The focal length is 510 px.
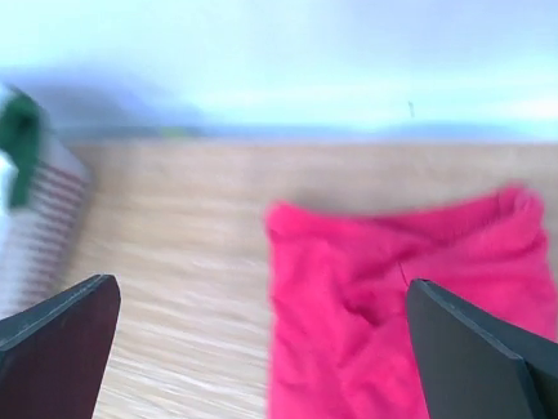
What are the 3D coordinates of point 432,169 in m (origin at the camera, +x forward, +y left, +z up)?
(0.359, -0.108, 0.028)

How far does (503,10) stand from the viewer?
0.839ft

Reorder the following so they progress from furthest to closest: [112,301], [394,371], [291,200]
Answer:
[291,200] > [394,371] > [112,301]

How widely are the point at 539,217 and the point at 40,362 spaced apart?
0.293 meters

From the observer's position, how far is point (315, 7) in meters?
0.283

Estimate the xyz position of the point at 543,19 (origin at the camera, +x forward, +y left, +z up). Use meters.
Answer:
(0.257, -0.132, 0.094)

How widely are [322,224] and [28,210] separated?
0.232 meters

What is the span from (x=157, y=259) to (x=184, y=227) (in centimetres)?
3.9

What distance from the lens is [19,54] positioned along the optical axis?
42.8 centimetres

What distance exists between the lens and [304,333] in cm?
36.9

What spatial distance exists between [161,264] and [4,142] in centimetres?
16.1

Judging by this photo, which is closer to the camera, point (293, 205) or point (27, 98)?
point (293, 205)

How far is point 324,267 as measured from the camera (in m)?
0.367

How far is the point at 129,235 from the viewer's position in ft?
1.567

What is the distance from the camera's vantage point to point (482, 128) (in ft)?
1.158

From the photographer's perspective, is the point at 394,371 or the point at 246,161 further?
the point at 246,161

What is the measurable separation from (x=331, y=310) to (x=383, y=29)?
190 mm

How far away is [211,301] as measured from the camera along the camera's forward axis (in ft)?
1.362

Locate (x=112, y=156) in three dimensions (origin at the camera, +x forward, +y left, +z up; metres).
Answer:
(0.518, 0.171, 0.054)

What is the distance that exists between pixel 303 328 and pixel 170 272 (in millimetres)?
139

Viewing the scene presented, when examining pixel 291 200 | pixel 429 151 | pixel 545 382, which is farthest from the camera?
pixel 291 200

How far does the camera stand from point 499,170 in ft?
1.107

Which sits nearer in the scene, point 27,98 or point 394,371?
point 394,371
